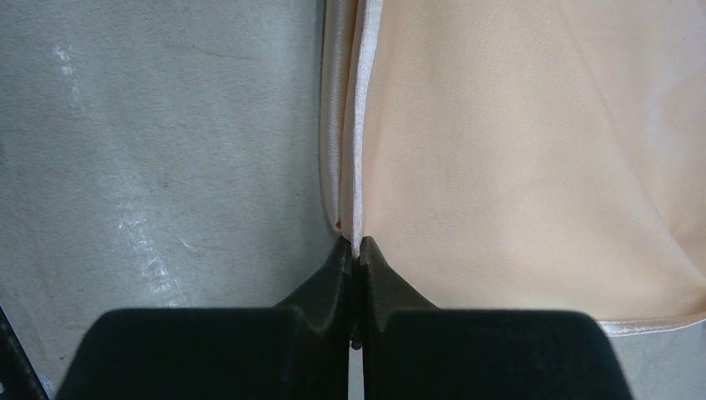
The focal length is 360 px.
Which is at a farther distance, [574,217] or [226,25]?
[574,217]

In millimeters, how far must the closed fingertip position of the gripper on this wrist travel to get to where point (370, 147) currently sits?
40

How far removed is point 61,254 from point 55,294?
1.5 centimetres

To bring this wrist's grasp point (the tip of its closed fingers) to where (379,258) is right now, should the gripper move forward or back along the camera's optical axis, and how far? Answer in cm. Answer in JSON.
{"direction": "back", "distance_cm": 3.5}

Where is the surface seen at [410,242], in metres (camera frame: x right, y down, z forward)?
(0.023, 0.017, 0.167)

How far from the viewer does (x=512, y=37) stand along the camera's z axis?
15.9cm

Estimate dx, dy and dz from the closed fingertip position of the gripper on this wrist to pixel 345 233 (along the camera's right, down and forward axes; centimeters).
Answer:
(-0.4, -0.4, 0.0)

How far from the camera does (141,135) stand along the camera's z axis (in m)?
0.128

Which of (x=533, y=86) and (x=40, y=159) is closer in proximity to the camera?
(x=40, y=159)

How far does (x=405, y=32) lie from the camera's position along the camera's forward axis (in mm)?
148

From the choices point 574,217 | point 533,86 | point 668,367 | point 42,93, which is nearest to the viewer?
point 42,93

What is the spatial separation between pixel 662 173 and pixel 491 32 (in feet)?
0.441

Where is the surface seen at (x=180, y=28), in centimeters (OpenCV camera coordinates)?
(-6.3, -6.2, 12.6)

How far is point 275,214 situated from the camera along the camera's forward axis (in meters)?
0.146

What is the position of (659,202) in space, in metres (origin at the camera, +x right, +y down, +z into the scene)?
(0.171, -0.002, 0.203)

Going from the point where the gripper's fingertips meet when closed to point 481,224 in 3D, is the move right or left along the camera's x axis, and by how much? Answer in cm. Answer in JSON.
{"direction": "right", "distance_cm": 6.1}

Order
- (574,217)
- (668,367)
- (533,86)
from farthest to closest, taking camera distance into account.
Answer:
(668,367), (574,217), (533,86)

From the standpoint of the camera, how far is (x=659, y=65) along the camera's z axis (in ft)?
0.616

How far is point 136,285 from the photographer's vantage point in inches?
5.37

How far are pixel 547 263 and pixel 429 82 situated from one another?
114 millimetres

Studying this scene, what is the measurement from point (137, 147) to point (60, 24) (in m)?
0.044

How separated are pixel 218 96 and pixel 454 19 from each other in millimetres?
101

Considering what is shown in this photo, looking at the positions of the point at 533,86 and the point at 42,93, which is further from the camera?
the point at 533,86

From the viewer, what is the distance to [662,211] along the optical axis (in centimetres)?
20.5

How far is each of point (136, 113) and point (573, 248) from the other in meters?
0.212

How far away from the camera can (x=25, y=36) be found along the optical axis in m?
0.114

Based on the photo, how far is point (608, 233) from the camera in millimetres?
196
